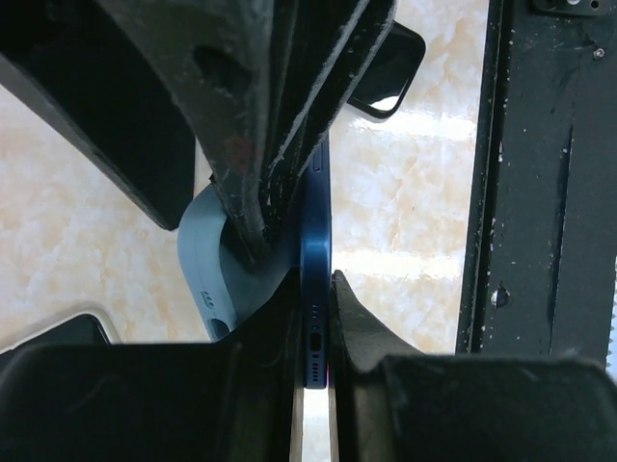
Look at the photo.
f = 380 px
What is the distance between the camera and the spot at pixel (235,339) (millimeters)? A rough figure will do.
81mm
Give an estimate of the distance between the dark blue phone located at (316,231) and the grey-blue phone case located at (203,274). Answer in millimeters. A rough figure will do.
30mm
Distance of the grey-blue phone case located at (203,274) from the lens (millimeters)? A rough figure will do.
95mm
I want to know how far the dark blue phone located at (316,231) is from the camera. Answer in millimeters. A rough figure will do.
92mm
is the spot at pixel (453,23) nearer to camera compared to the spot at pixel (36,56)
no
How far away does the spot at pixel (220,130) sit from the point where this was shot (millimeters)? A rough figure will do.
63mm
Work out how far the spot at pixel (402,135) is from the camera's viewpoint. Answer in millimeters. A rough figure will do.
321mm
